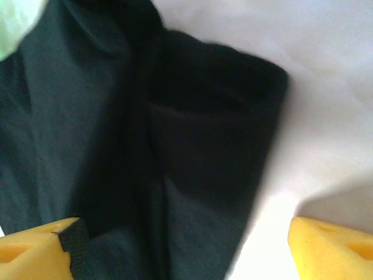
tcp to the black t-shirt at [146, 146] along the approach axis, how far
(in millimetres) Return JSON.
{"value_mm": 38}
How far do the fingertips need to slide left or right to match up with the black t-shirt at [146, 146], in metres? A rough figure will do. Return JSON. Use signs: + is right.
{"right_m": -0.02}
